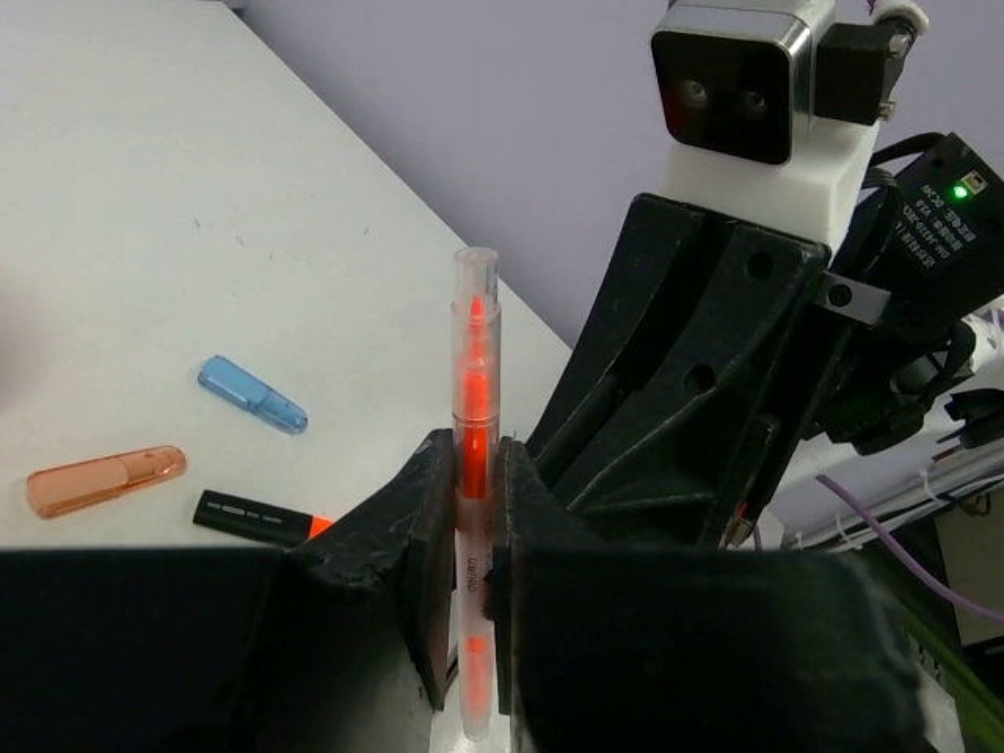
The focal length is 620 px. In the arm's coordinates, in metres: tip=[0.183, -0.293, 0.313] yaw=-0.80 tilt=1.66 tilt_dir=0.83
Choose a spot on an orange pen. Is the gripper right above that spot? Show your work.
Orange pen: pixel (476, 369)
Going straight down, the gripper lands at: (175, 743)
Gap right in the image: about -0.016 m (measured parallel to the ground, though from here the point appears right of the landing spot)
Gap up in the image: about -0.002 m
Image right, in the arm's axes = (cos(yaw), sin(yaw)) = (cos(-0.80), sin(-0.80)) = (0.697, -0.717)
Image up, in the arm's axes = (-sin(yaw), cos(yaw)) = (0.717, 0.697)
Move = gap right * image right + gap up * image up = -0.016 * (0.697, -0.717) + (-0.002) * (0.717, 0.697) = (-0.013, 0.010) m
Target = tip + move = (0.183, -0.293) + (-0.013, 0.010) = (0.170, -0.283) m
Distance to move = sqrt((-0.013)^2 + 0.010^2) = 0.016 m
Lined up (within 0.02 m)? 0.016 < 0.02, so yes
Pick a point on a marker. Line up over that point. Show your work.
Marker: pixel (60, 490)
Going straight down, the gripper lands at: (175, 743)
Gap right in the image: about -0.108 m
Gap up in the image: about 0.109 m
Image right, in the arm's axes = (cos(yaw), sin(yaw)) = (cos(-0.80), sin(-0.80)) = (0.697, -0.717)
Image up, in the arm's axes = (-sin(yaw), cos(yaw)) = (0.717, 0.697)
Move = gap right * image right + gap up * image up = -0.108 * (0.697, -0.717) + 0.109 * (0.717, 0.697) = (0.003, 0.153) m
Target = tip + move = (0.183, -0.293) + (0.003, 0.153) = (0.186, -0.140) m
Distance to move = sqrt(0.003^2 + 0.153^2) = 0.153 m
Already lined up (within 0.02 m)? 0.153 >= 0.02, so no
